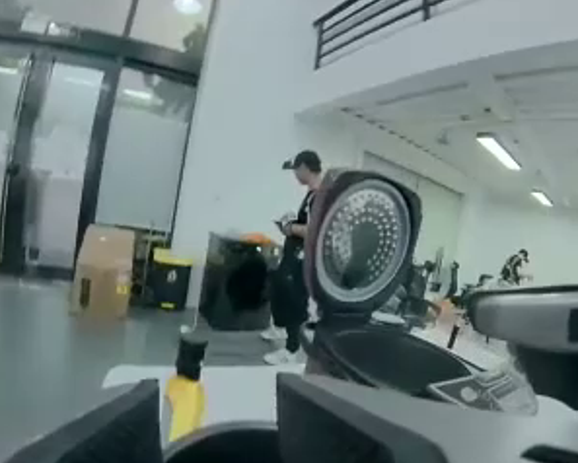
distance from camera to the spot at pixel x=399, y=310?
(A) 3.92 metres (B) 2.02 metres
(A)
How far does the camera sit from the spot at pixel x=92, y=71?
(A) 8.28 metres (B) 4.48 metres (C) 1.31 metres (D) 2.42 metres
(D)
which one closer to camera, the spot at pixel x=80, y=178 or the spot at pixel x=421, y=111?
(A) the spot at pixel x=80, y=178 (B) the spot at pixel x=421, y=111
(A)
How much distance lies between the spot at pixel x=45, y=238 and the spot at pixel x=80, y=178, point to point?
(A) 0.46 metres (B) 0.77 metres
(B)
